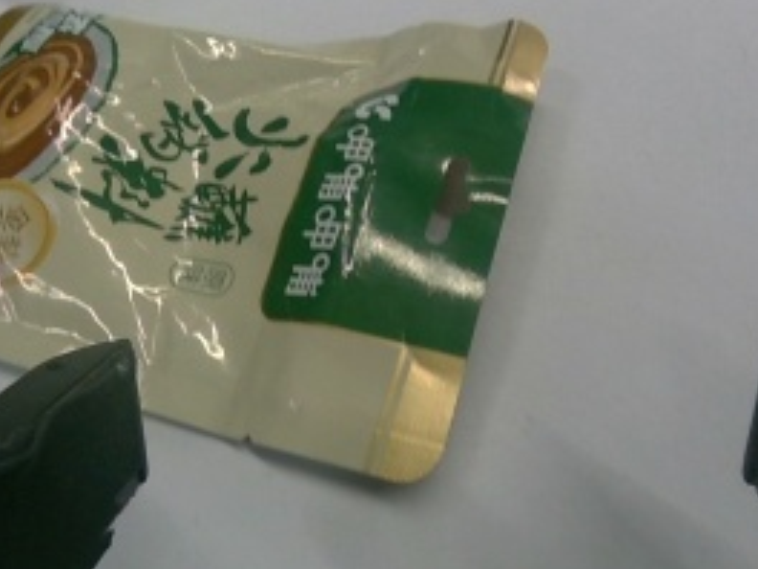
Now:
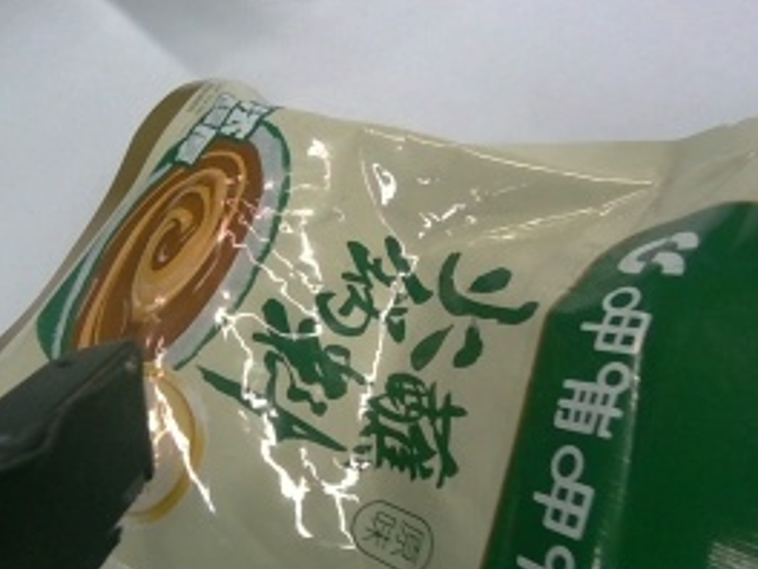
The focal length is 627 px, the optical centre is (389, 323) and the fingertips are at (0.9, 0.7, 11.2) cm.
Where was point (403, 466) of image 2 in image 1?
[209, 237]
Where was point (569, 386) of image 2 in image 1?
[328, 177]
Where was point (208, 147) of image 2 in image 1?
[48, 40]
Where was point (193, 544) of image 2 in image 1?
[48, 292]
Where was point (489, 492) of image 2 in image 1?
[273, 239]
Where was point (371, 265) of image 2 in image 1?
[182, 117]
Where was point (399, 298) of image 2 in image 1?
[202, 137]
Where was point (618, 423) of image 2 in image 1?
[356, 192]
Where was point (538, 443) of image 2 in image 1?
[306, 208]
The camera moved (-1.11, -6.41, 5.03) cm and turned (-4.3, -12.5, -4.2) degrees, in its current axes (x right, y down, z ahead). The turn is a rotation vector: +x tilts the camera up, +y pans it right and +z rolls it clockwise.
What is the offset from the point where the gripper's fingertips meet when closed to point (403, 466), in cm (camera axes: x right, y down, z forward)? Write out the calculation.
Match in image 1: (209, 237)
Lens distortion: small
Corrected for the turn = (209, 237) rotated by (4.3, 12.5, 4.2) degrees = (357, 185)
Disparity in y = 185 - 466 = -281 px
Pixels from centre = 185 - 323 = -138 px
Depth = (focal length * move down - pixels from centre * move ahead) / disparity = (627 * (-6.41) - (-138) * 5.03) / (-281) = (-4019.07 - (-694.14)) / (-281) = -3324.93 / (-281) = 11.8 cm
Right of the camera = (x - centre x) * depth / focal length = (403 - 389) * 11.8 / 627 = 0.3 cm
Down from the camera = (y - centre y) * depth / focal length = (466 - 323) * 11.8 / 627 = 2.7 cm
Offset = (right, down, depth) - fingertips = (0.3, 2.7, 11.8) - (0.9, 0.7, 11.2) = (-0.6, 2.0, 0.6) cm
Between the fingers? no
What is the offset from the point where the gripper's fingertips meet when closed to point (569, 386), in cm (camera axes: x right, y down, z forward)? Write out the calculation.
Match in image 1: (328, 177)
Lens distortion: small
Corrected for the turn = (328, 177) rotated by (4.3, 12.5, 4.2) degrees = (478, 126)
Disparity in y = 126 - 386 = -260 px
Pixels from centre = 126 - 323 = -197 px
Depth = (focal length * move down - pixels from centre * move ahead) / disparity = (627 * (-6.41) - (-197) * 5.03) / (-260) = (-4019.07 - (-990.91)) / (-260) = -3028.16 / (-260) = 11.6 cm
Right of the camera = (x - centre x) * depth / focal length = (569 - 389) * 11.6 / 627 = 3.3 cm
Down from the camera = (y - centre y) * depth / focal length = (386 - 323) * 11.6 / 627 = 1.2 cm
Offset = (right, down, depth) - fingertips = (3.3, 1.2, 11.6) - (0.9, 0.7, 11.2) = (2.4, 0.5, 0.4) cm
Between the fingers? maybe
